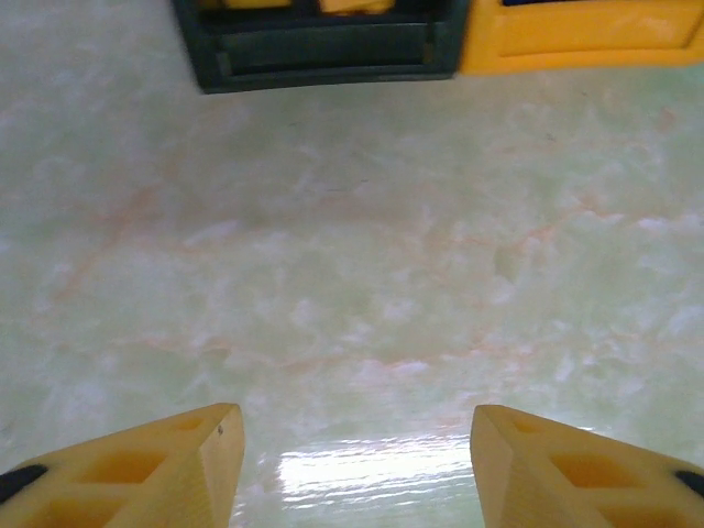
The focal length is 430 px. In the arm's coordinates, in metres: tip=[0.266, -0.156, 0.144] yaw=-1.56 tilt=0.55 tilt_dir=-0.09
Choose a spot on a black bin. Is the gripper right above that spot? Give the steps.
Black bin: pixel (319, 50)
Where the gripper would land: (341, 330)
Gap right in the picture ≈ -0.014 m
Gap up in the picture ≈ 0.126 m
Picture right, in the arm's axes = (cos(yaw), sin(yaw)) = (cos(-1.56), sin(-1.56)) = (0.011, -1.000)
Picture up, in the arm's axes = (-sin(yaw), cos(yaw)) = (1.000, 0.011)
Move = gap right × picture right + gap up × picture up = -0.014 × (0.011, -1.000) + 0.126 × (1.000, 0.011) = (0.126, 0.015) m
Goal = tip + move = (0.266, -0.156) + (0.126, 0.015) = (0.392, -0.141) m
Distance to move = √(0.126² + 0.015²) = 0.127 m
Lined up (within 0.02 m)? 0.127 ≥ 0.02, so no
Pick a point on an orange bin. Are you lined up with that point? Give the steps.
Orange bin: pixel (583, 40)
Where the gripper would land: (341, 330)
Gap right in the picture ≈ 0.105 m
Gap up in the picture ≈ 0.136 m
Picture right, in the arm's axes = (cos(yaw), sin(yaw)) = (cos(-1.56), sin(-1.56)) = (0.011, -1.000)
Picture up, in the arm's axes = (-sin(yaw), cos(yaw)) = (1.000, 0.011)
Move = gap right × picture right + gap up × picture up = 0.105 × (0.011, -1.000) + 0.136 × (1.000, 0.011) = (0.137, -0.104) m
Goal = tip + move = (0.266, -0.156) + (0.137, -0.104) = (0.403, -0.260) m
Distance to move = √(0.137² + (-0.104)²) = 0.172 m
Lined up (within 0.02 m)? 0.172 ≥ 0.02, so no
